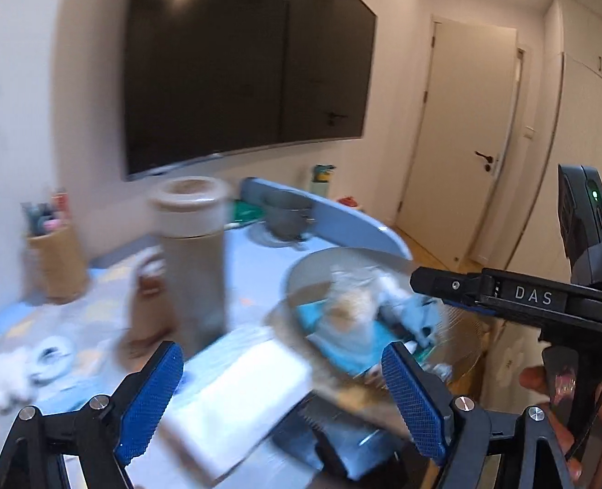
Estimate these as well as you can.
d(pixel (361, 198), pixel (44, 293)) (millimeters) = 1611
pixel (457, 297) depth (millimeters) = 188
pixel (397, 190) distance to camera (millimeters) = 2371
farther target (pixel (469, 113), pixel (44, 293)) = pixel (469, 113)
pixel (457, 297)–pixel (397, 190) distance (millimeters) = 2359
